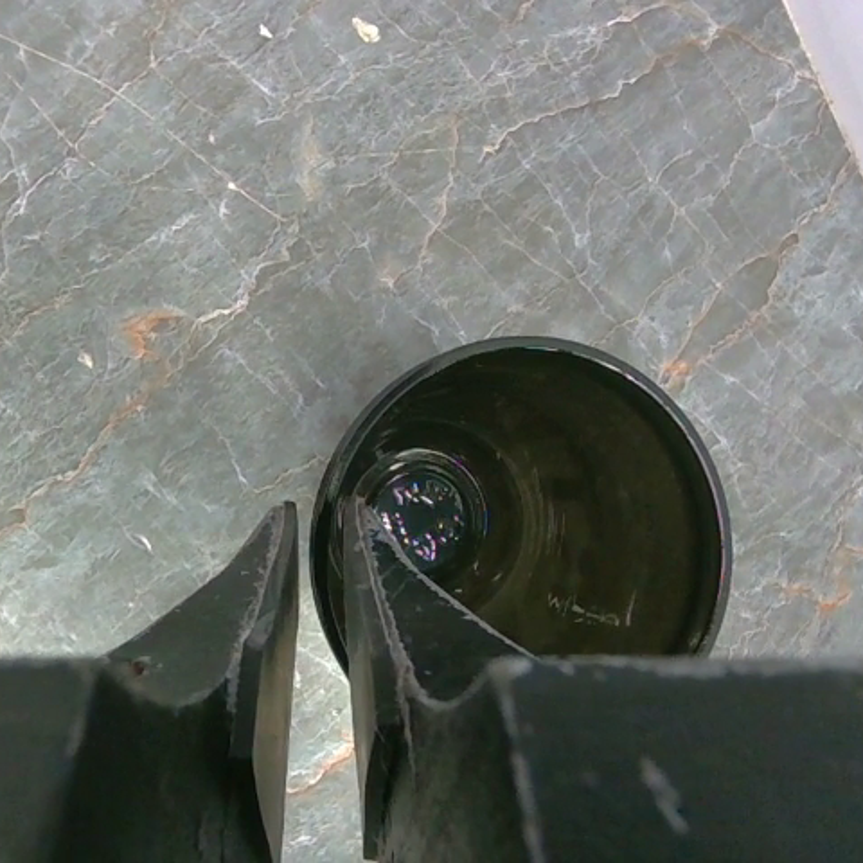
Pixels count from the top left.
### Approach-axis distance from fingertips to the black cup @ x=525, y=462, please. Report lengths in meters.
about 0.042 meters

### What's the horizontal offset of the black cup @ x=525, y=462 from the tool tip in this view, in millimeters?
right: 53 millimeters

